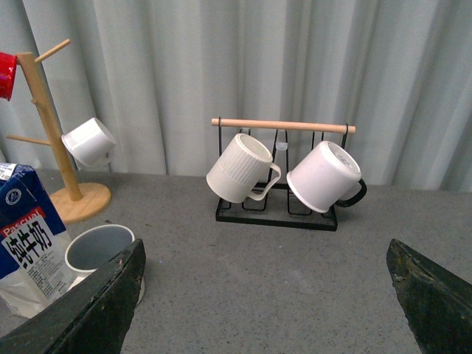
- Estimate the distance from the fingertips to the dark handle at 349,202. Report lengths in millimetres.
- About 450 millimetres.
